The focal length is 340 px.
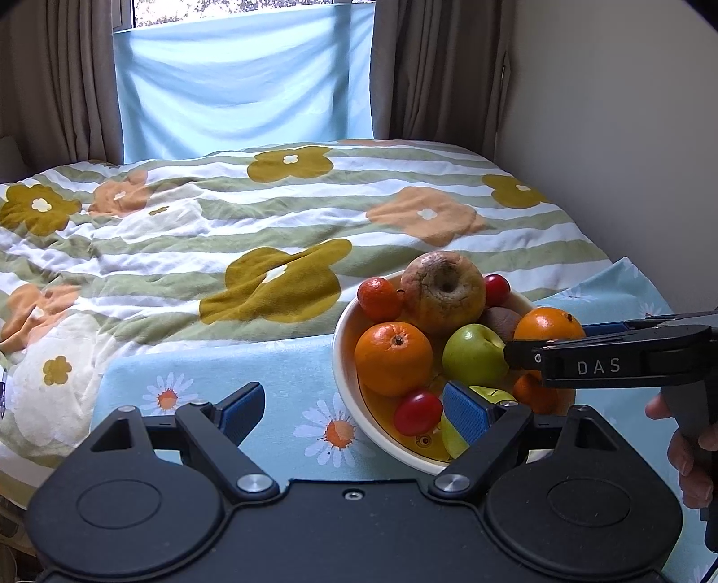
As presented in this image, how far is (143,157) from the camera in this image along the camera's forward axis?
3.829ft

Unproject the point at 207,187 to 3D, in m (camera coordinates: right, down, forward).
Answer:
(-0.412, -0.346, 0.832)

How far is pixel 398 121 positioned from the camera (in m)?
1.26

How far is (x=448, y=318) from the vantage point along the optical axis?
24.7cm

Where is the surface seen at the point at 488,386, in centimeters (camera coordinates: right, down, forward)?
(9.6, 5.4, 22.0)

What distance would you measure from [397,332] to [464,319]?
0.189 ft

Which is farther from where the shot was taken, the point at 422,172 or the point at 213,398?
the point at 422,172

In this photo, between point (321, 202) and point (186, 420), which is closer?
point (186, 420)

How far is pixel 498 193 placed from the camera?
2.937 feet

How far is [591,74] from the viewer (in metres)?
0.64

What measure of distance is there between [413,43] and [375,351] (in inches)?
52.15

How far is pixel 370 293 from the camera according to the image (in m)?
0.25

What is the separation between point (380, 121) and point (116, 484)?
4.853 ft

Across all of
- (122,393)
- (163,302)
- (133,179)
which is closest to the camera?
(122,393)

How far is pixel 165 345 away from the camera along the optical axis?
48.6 cm

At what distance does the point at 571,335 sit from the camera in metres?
0.19

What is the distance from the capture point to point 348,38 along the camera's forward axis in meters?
1.04

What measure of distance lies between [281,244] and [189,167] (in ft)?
1.74

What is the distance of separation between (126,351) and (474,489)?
0.58 m

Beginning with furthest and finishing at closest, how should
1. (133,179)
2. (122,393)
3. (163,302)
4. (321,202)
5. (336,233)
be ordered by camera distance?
(133,179) → (321,202) → (336,233) → (163,302) → (122,393)

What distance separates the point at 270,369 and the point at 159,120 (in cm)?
140.9

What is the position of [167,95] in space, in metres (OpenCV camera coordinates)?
(-0.775, -0.898, 1.017)
